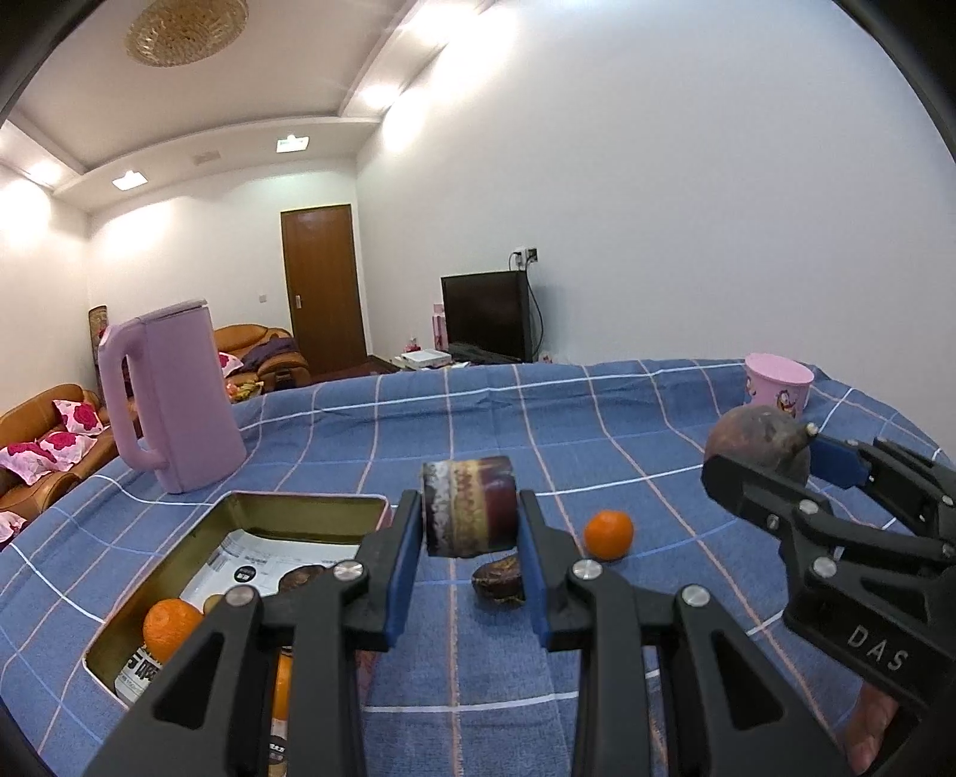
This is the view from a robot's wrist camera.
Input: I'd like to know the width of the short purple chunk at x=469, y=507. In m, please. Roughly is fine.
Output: ~0.03 m
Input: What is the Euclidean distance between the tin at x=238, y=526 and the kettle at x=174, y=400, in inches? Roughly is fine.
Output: ~7 in
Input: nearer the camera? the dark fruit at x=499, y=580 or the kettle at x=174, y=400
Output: the dark fruit
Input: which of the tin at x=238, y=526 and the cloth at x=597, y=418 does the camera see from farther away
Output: the cloth
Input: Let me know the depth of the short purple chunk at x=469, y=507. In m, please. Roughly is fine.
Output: ~0.11 m
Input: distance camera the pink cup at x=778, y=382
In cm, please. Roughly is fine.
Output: ~31 cm
